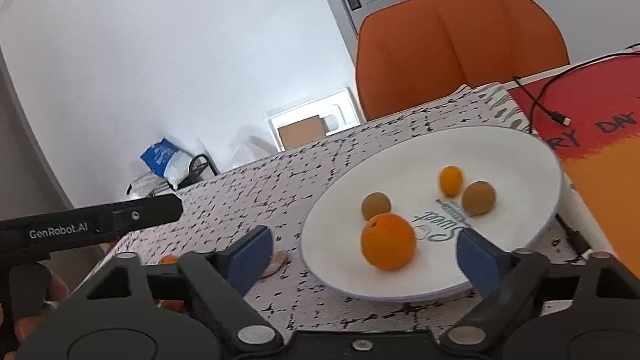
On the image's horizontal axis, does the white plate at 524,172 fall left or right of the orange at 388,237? Right.
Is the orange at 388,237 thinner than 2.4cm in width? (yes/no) No.
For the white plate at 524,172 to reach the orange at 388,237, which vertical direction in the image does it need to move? Down.
